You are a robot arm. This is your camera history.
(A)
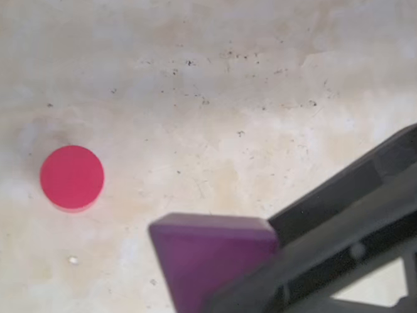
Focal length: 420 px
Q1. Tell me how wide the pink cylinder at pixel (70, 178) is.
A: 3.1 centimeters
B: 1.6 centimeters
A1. A: 3.1 centimeters

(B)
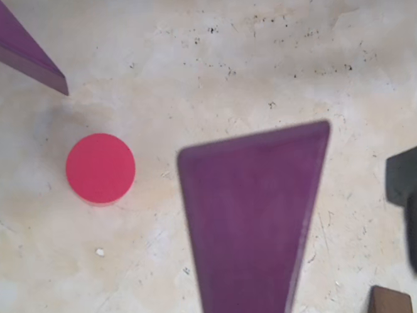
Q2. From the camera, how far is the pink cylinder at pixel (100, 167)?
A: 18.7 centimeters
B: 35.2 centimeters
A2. A: 18.7 centimeters

